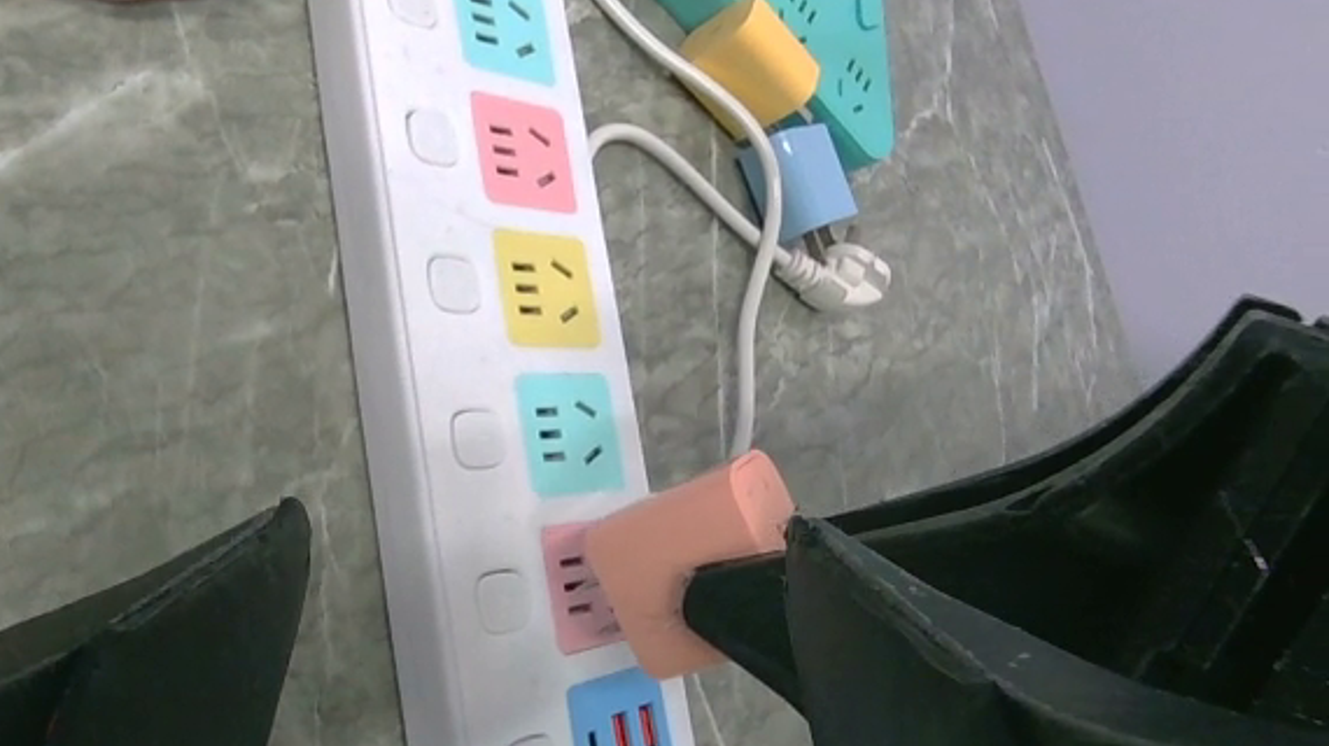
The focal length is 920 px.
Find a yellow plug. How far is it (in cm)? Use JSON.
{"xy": [751, 54], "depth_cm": 34.8}
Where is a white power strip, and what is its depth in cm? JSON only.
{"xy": [385, 325], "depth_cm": 23.2}
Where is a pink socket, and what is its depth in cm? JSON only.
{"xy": [572, 588], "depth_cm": 24.5}
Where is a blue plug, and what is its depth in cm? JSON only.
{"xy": [805, 173], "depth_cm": 37.1}
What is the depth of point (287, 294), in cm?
24.3
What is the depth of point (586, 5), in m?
0.348
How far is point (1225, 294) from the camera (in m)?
0.627
